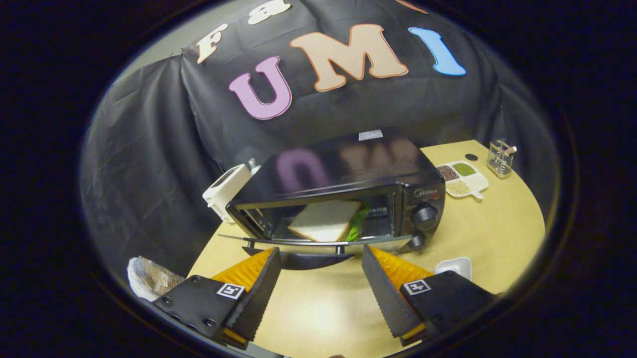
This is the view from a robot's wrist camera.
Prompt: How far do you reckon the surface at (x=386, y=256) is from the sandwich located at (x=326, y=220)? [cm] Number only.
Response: 16.8

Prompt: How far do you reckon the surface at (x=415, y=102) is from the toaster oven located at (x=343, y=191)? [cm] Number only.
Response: 56.8

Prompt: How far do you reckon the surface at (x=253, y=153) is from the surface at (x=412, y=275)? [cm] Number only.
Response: 87.8

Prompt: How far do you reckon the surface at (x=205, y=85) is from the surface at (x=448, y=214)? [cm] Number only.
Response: 116.0

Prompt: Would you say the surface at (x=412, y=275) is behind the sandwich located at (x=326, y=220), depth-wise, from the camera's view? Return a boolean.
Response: false

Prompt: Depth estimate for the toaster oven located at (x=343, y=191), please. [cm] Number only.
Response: 19.1

